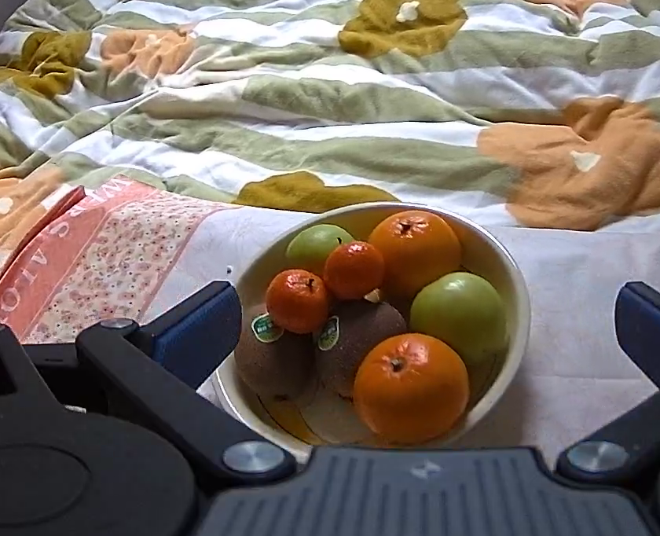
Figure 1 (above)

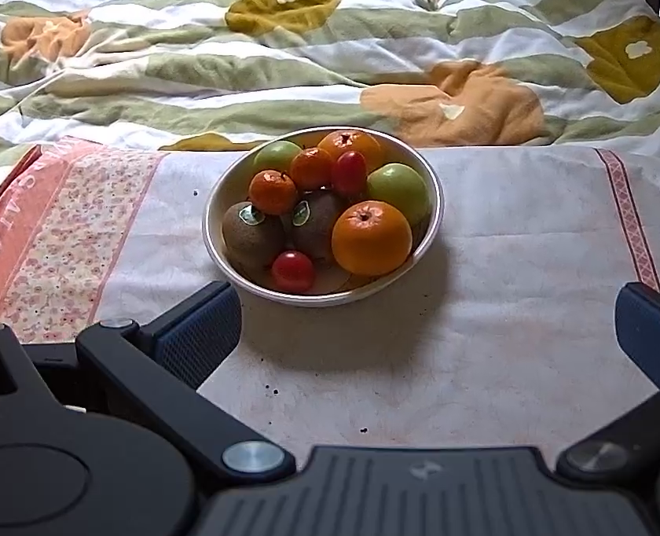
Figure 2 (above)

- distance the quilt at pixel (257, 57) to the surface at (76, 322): 682 millimeters.
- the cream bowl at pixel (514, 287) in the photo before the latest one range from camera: 343 millimeters.
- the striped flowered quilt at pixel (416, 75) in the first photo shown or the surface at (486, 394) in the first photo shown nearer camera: The surface at (486, 394) in the first photo shown.
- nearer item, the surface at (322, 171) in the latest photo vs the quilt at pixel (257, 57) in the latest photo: The surface at (322, 171) in the latest photo.
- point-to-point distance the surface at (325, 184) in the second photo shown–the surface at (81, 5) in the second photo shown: 1141 millimeters.
